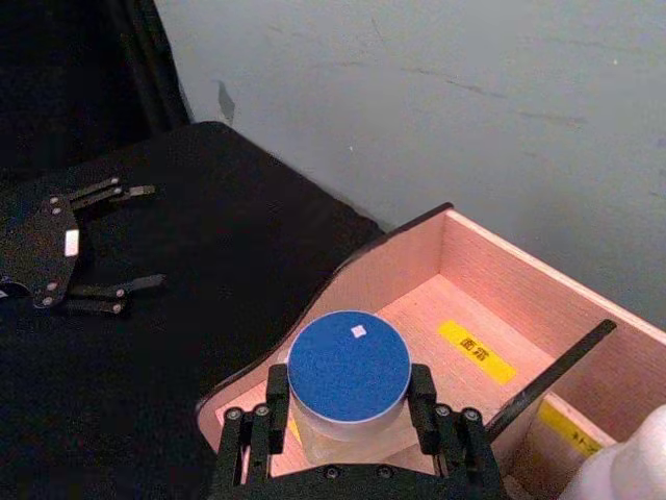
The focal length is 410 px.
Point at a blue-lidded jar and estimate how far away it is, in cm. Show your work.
Pixel: (350, 364)
Endpoints: (349, 310), (349, 440)
Apparent span = 440 - 310 = 130 px
Physical span ~ 4.7 cm
Distance = focal length * physical span / apparent span = 410 * 4.7 / 130 = 14.8 cm
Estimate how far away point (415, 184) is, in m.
0.395
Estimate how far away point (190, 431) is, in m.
0.305
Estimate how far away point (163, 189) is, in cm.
58.3
